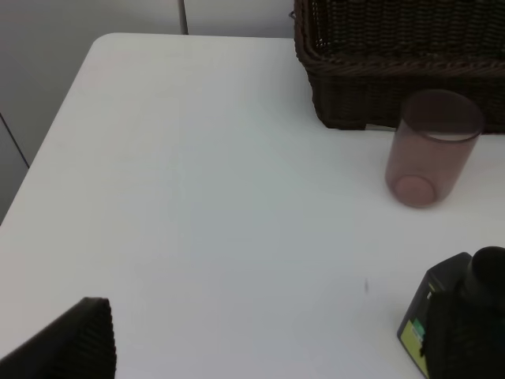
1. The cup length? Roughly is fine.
Roughly 0.11 m.
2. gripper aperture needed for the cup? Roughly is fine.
Roughly 0.06 m.
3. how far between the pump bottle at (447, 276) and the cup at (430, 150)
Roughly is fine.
Roughly 0.13 m.
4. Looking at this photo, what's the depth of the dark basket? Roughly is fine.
Roughly 0.45 m.
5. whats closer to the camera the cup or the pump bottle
The pump bottle.
